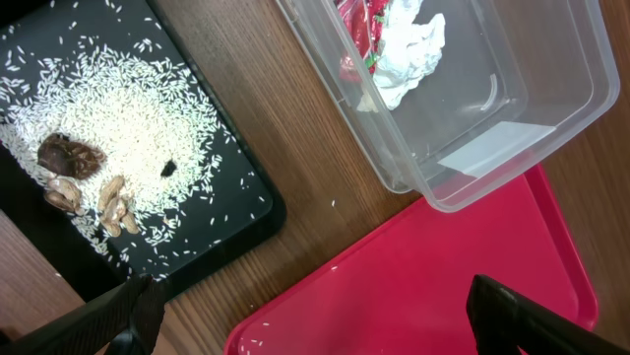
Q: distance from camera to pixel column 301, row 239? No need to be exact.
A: 334 mm
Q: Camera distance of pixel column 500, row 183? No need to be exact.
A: 248 mm
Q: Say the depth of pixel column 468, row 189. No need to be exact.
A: 246 mm
